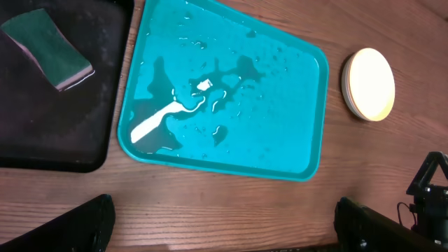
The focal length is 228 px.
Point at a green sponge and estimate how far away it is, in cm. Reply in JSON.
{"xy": [48, 47], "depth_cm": 29.1}
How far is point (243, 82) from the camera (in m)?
0.44
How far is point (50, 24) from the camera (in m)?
0.29
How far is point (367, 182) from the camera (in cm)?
58.8
